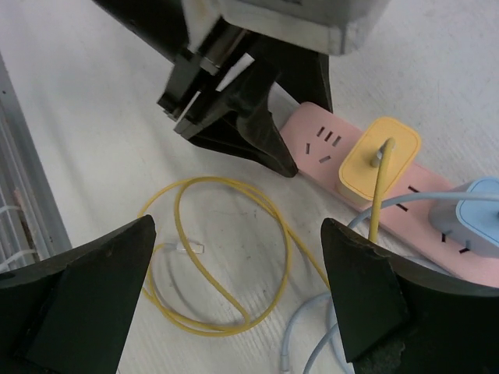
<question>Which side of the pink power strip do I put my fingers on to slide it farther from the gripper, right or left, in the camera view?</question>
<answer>left</answer>
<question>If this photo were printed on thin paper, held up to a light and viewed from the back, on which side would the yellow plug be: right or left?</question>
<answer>left</answer>
